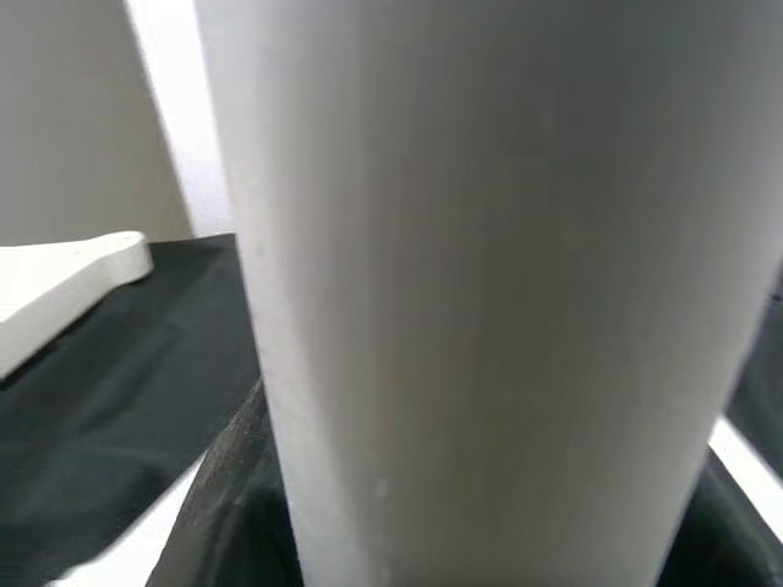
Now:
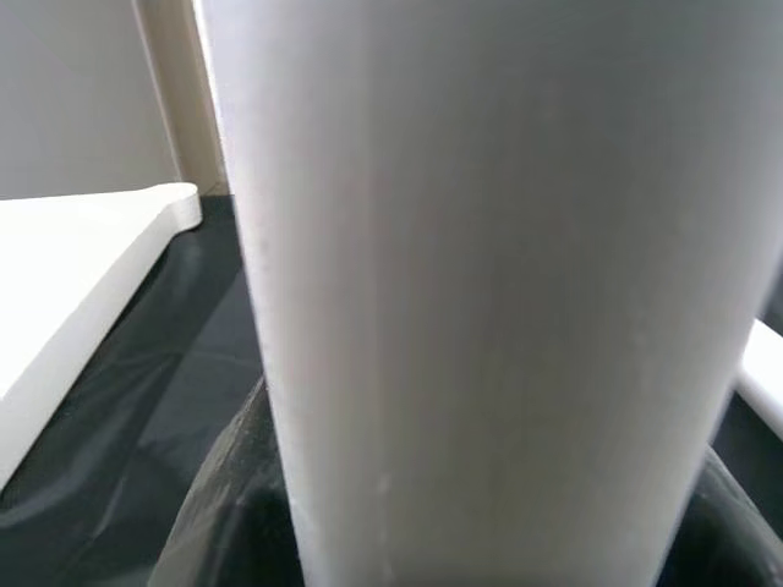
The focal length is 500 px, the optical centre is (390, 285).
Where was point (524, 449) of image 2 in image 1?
out of view
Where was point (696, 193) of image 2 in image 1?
out of view
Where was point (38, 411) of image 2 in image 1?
out of view
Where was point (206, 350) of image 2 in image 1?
[81, 421]
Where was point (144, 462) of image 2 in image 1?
out of view
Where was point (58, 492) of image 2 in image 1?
out of view
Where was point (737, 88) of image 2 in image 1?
out of view
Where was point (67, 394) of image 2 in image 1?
out of view
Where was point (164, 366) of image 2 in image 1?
[30, 442]
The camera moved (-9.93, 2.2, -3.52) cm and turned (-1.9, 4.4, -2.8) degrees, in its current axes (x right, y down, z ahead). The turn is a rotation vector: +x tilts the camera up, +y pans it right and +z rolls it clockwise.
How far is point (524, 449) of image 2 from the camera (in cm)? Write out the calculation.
Same point in image 1: out of view, so can't triangulate
Estimated depth ≈ 5.4 cm
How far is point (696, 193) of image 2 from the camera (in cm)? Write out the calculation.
Same point in image 1: out of view, so can't triangulate
Estimated depth ≈ 4.6 cm
